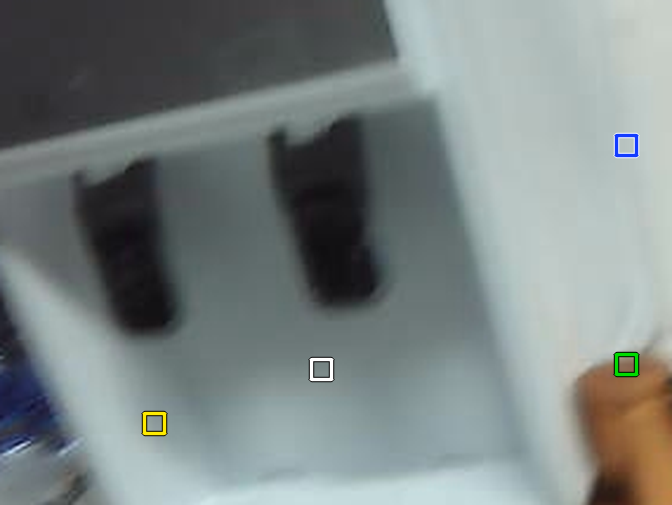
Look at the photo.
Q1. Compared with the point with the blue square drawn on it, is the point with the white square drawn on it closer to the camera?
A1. Yes

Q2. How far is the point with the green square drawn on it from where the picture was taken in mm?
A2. The point with the green square drawn on it sits about 451mm away.

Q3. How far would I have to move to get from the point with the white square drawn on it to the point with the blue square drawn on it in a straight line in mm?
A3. About 229mm.

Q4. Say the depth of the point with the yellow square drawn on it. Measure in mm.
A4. Roughly 557mm.

